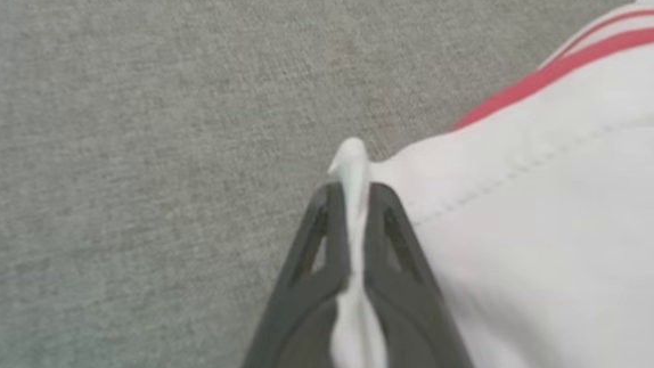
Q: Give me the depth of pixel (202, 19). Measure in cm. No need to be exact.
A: 15 cm
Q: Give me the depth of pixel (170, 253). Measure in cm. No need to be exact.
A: 11 cm
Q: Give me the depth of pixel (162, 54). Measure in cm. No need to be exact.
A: 14 cm
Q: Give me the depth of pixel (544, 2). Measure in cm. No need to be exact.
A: 17 cm
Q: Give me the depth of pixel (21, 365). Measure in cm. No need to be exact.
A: 9 cm
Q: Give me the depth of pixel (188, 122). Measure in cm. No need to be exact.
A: 13 cm
